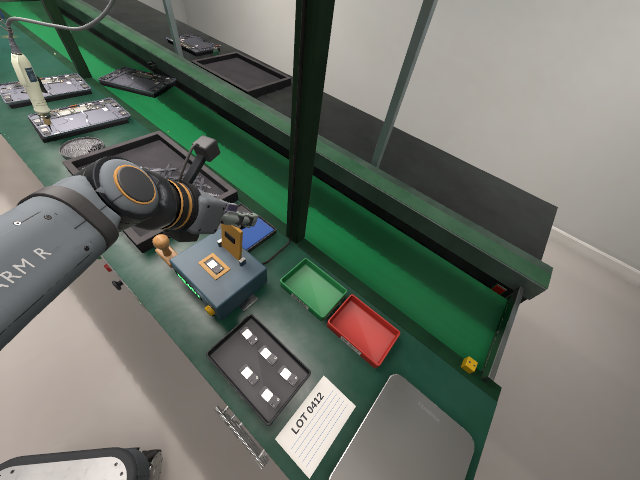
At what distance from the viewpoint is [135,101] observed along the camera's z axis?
1.057 m

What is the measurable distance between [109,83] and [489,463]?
7.232 feet

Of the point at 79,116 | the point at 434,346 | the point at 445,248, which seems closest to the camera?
the point at 434,346

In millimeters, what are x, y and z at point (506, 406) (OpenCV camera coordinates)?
(861, 768, 1217)

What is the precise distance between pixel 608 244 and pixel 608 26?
1.296m

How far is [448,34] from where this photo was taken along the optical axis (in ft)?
5.640

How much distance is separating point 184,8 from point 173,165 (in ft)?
12.070

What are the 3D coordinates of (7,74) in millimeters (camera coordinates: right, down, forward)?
(-1233, -653, 1040)

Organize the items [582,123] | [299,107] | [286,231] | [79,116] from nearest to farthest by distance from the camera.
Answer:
1. [299,107]
2. [286,231]
3. [79,116]
4. [582,123]

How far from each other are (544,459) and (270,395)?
1.374 metres

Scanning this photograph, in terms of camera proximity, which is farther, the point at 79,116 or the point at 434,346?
the point at 79,116

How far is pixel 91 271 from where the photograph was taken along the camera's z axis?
4.499ft

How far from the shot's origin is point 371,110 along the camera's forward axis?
2.350 metres

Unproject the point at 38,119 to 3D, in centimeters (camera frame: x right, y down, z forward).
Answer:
(-91.2, -39.0, 85.4)

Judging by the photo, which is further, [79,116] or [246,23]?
[246,23]

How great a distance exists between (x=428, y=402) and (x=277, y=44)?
3142 mm

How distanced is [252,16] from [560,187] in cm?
307.1

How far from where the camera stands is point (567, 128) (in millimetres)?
1600

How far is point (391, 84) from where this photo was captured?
6.951ft

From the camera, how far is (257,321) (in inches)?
21.24

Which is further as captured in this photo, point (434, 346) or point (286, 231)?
point (286, 231)

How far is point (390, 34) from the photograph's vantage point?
1.931 m

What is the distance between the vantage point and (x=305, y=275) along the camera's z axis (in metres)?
0.634
